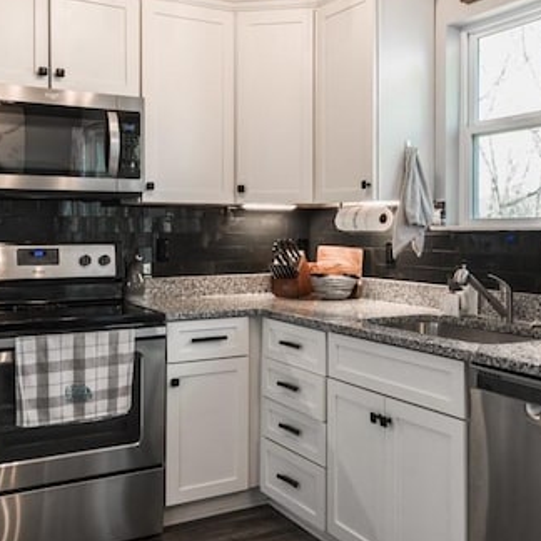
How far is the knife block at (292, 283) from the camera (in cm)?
367.4
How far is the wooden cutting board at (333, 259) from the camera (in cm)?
368.8
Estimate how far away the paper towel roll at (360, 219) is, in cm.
343.6
